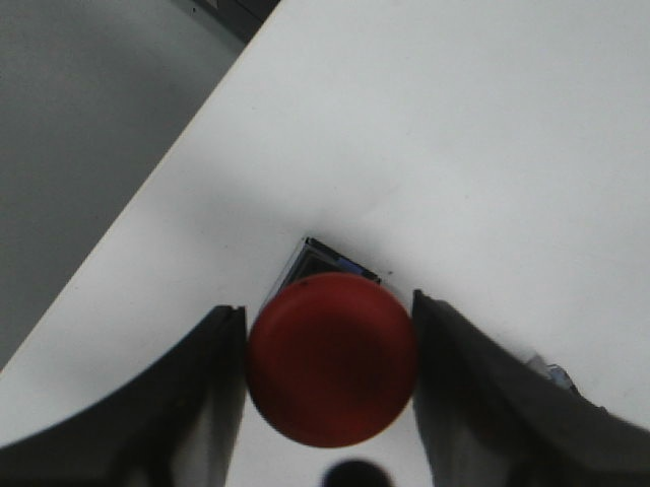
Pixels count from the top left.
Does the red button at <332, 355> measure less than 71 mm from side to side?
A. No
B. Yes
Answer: B
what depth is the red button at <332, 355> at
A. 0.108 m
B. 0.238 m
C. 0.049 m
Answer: A
